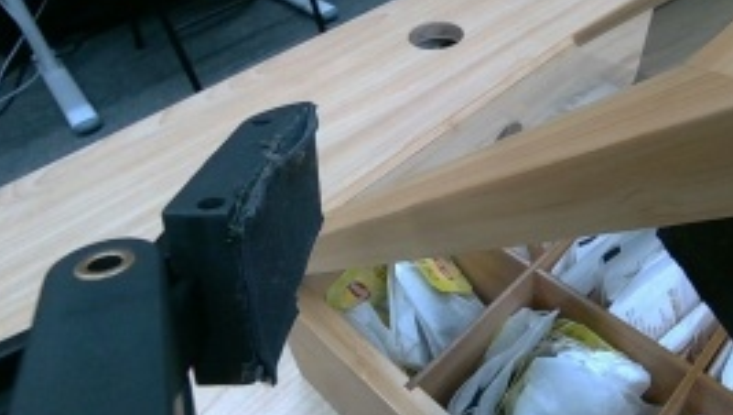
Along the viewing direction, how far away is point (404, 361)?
9.4 inches

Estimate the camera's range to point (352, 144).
17.0 inches

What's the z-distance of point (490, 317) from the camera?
8.9 inches

